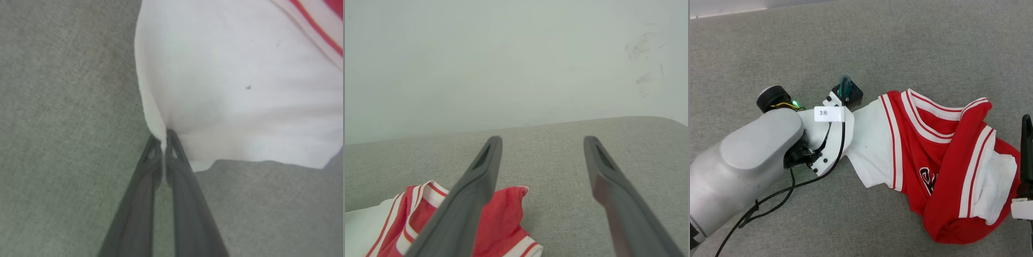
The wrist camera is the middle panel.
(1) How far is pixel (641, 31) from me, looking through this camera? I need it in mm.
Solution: approx. 488 mm
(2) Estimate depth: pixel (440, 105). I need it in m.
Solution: approx. 0.611 m
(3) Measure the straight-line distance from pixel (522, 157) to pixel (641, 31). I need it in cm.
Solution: approx. 45.6 cm
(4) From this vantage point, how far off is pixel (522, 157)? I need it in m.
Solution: approx. 0.319 m
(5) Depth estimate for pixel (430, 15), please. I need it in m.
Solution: approx. 0.505 m
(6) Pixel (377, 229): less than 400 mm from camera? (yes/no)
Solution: yes
